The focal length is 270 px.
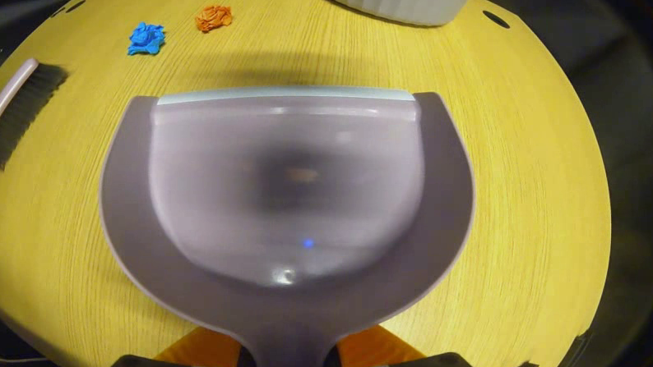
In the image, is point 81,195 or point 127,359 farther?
point 81,195

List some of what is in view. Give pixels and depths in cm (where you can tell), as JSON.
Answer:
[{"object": "orange scrap", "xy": [213, 16], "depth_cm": 19.6}, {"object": "blue scrap", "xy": [146, 38], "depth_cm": 17.7}, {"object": "yellow desktop", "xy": [521, 160]}, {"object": "grey dustpan", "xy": [287, 200], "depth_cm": 16.1}]

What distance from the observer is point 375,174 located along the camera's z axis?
0.171m

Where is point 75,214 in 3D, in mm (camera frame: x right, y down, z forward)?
(-193, 27, 133)

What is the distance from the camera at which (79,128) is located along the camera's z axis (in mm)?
156

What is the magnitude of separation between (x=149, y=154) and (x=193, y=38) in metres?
0.155

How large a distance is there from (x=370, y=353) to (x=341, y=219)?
3.67 inches

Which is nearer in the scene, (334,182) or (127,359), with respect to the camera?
(127,359)

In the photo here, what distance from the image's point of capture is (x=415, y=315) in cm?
14.5

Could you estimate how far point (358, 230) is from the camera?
0.525 ft

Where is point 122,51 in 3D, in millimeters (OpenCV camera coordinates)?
(-218, -175, 191)

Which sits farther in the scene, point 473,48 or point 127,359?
point 473,48

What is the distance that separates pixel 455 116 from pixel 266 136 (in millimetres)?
157

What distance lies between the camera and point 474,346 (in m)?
0.139

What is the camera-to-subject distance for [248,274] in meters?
0.143

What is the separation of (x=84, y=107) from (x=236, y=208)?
0.674ft

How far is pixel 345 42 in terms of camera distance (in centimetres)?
21.6

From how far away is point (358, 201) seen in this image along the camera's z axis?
0.166 meters
